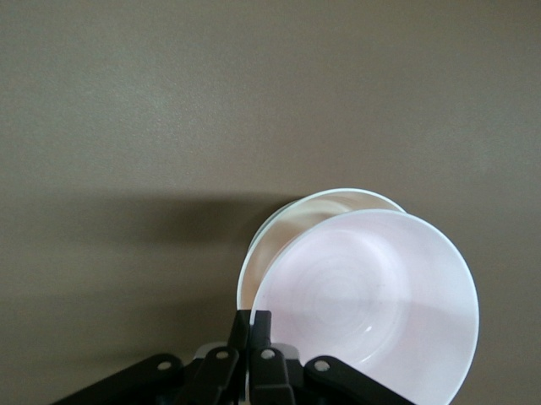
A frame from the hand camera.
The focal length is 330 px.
[request] Need depth of the point at [442, 84] from the camera.
[A] 146 millimetres
[B] 223 millimetres
[C] 518 millimetres
[D] 340 millimetres
[reply] B
[request] For this image, is the point at [314, 40] less than 100 millimetres away from the camera?
[A] No
[B] Yes
[reply] A
[request] Find the distance between the point at [46, 233] and the camera.
[A] 339 millimetres
[B] 179 millimetres
[reply] B
[request] What depth would a depth sensor at the camera report for the point at [322, 186]?
[A] 313 millimetres
[B] 100 millimetres
[C] 214 millimetres
[D] 146 millimetres
[reply] C
[request] In terms of distance from the camera, does the point at [290, 120] exceed the point at [112, 73]?
[A] Yes
[B] No
[reply] A
[request] From this vantage point, how far off is the point at [44, 174]?
[A] 174 millimetres
[B] 293 millimetres
[C] 62 millimetres
[D] 104 millimetres
[reply] A
